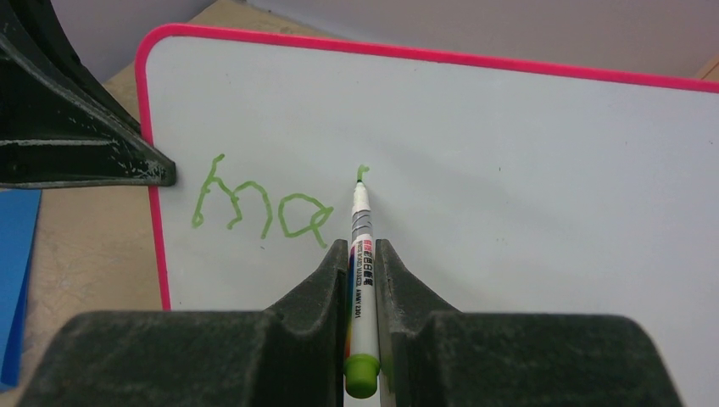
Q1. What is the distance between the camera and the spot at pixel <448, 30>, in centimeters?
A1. 55.2 cm, roughly.

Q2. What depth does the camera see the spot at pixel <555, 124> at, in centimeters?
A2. It's 20.5 cm away.

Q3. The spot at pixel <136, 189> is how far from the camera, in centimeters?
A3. Somewhere near 43.5 cm.

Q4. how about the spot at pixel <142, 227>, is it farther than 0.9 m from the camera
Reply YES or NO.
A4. NO

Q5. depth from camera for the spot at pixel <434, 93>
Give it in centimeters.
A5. Its depth is about 20.1 cm.

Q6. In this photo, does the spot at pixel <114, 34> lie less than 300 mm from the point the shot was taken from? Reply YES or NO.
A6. NO

